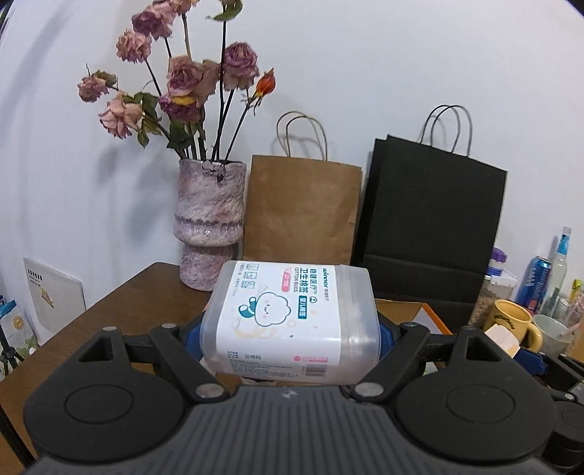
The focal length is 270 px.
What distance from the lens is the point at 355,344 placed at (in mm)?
101

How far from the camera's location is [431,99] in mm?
453

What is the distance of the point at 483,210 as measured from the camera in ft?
1.297

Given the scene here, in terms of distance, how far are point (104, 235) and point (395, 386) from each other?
788mm

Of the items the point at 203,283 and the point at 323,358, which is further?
the point at 203,283

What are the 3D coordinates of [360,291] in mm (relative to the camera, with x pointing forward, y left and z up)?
(119, -32, -22)

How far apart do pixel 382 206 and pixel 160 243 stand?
0.506 metres

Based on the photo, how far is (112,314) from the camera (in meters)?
0.364

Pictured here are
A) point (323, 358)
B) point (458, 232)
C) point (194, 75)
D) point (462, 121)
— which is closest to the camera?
point (323, 358)

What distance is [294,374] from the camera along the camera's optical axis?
104 mm

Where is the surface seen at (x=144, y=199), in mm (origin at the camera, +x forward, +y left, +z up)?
(586, 354, 107)

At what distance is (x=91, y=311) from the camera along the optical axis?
0.356 metres

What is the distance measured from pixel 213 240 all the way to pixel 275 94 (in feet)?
1.031

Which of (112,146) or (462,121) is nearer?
(462,121)

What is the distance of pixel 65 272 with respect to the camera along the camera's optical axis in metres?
0.690

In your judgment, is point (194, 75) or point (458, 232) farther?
point (458, 232)

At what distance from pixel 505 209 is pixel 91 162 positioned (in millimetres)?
1068

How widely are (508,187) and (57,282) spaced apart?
1386 mm

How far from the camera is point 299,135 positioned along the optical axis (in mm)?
511

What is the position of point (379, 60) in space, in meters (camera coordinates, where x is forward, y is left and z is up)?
(0.444, -0.182, 0.374)

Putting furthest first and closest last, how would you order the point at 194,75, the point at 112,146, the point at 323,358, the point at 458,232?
1. the point at 112,146
2. the point at 458,232
3. the point at 194,75
4. the point at 323,358

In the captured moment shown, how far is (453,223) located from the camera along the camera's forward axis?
41.1 cm

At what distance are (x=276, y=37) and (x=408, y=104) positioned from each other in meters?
0.307
